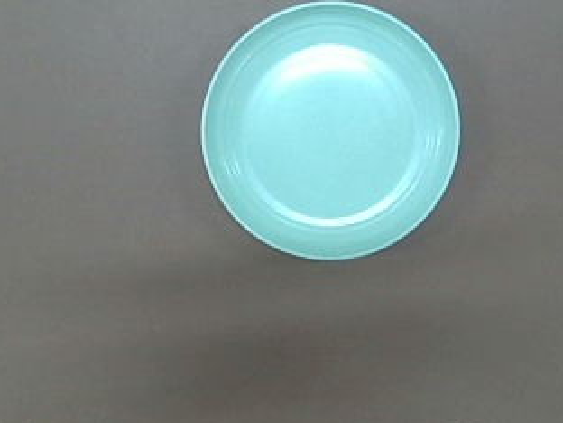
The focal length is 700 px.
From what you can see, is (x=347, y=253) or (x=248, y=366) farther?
(x=248, y=366)

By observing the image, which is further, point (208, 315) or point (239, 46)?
point (208, 315)

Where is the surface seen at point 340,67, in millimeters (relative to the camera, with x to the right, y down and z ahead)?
(46, -113, 544)

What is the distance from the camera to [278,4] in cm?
54.0

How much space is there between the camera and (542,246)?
0.57m

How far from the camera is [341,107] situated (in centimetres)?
55.0

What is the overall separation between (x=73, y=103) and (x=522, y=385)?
1.430 feet

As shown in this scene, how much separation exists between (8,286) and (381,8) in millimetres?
378

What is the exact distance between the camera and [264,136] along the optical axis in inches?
21.81

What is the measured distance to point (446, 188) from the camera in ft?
1.86

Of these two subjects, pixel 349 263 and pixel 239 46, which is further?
pixel 349 263

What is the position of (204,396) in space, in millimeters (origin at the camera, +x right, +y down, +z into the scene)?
(-64, 155, 594)

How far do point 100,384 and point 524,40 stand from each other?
445mm

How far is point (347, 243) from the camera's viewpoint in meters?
0.55

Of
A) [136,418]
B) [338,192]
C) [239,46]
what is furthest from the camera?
[136,418]

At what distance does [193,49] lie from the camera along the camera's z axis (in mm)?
547

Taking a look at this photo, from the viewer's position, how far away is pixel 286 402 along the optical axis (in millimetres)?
594

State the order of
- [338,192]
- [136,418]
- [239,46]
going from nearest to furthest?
[239,46], [338,192], [136,418]

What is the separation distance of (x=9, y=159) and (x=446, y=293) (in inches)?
14.62

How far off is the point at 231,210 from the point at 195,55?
0.13 metres

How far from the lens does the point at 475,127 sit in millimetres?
555

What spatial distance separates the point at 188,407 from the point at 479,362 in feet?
0.81

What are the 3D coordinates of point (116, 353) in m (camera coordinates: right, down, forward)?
(-0.137, 0.117, 0.589)
